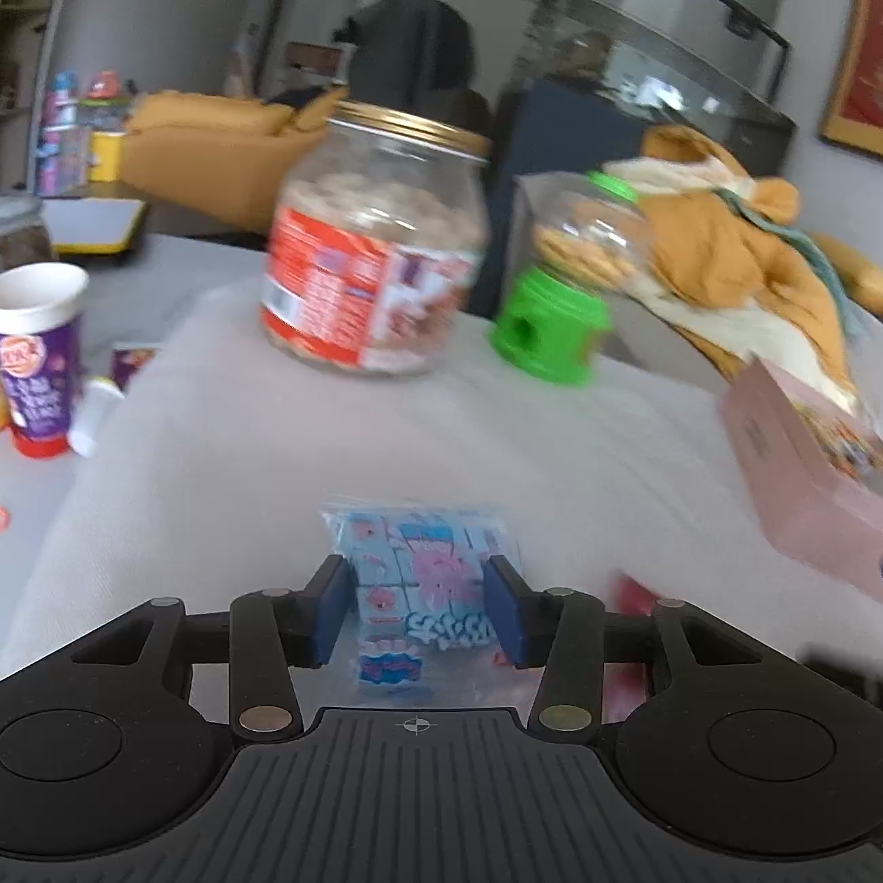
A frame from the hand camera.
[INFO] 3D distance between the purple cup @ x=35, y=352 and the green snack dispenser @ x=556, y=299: 34.3 centimeters.
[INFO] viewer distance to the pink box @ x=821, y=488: 23.7 centimeters.
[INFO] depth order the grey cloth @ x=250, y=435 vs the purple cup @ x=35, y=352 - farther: The purple cup.
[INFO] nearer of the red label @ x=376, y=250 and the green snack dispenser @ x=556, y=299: The red label.
